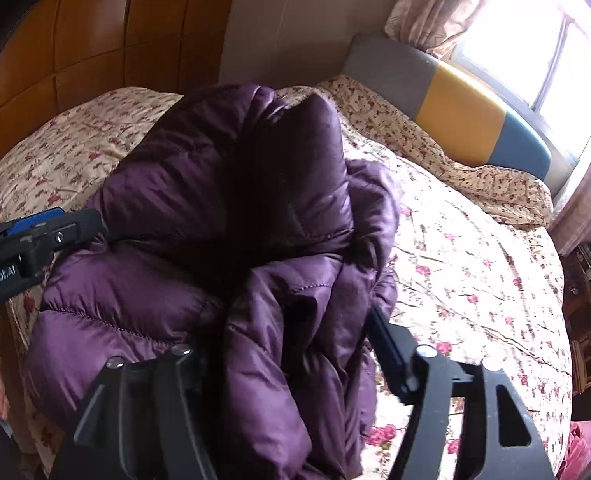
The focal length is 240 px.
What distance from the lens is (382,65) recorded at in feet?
2.525

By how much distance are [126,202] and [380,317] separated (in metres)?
0.156

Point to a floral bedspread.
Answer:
[476,280]

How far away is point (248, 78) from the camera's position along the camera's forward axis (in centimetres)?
135.1

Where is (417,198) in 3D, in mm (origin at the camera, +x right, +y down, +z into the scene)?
(220, -75, 389)

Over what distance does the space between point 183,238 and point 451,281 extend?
33.3cm

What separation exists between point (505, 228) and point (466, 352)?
866 mm

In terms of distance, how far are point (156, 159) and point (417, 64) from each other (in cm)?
107.8

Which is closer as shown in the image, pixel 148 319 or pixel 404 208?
pixel 148 319

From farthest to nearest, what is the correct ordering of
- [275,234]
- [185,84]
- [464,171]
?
1. [185,84]
2. [464,171]
3. [275,234]

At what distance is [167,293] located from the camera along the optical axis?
111 mm

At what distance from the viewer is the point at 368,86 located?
83.3 cm

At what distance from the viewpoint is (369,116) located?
0.869 meters

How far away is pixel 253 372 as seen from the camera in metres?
0.072

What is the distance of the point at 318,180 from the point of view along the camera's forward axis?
115 millimetres

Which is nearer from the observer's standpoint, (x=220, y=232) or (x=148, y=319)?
(x=148, y=319)

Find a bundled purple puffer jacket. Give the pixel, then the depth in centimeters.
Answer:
[208, 202], 13.5 centimeters

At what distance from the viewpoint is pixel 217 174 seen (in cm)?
14.1

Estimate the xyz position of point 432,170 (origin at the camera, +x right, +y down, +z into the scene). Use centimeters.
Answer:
(56.0, -28.6, 83.6)
